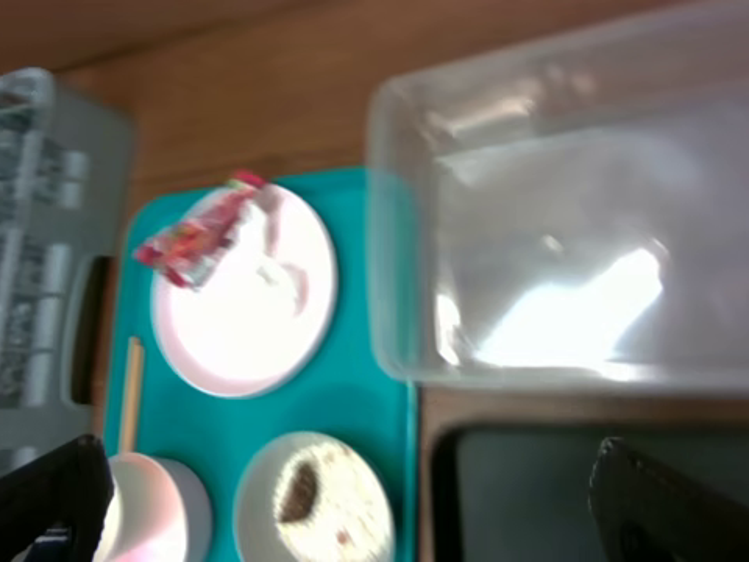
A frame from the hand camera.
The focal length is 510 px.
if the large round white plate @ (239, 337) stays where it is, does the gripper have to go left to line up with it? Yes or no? Yes.
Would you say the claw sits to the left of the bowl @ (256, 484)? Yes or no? No.
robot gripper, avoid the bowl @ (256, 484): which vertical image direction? Up.
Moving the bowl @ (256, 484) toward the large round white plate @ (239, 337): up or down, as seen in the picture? Up.
